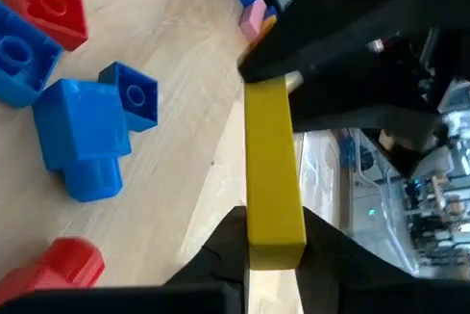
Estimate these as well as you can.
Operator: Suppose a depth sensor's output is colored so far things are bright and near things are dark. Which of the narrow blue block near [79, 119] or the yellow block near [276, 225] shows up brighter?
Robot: The narrow blue block
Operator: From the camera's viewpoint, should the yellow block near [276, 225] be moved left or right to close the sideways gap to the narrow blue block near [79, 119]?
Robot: Left
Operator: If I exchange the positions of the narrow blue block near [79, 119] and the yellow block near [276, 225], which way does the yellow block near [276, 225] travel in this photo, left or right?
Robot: Left
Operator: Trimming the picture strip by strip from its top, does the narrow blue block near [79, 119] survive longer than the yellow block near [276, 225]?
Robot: No
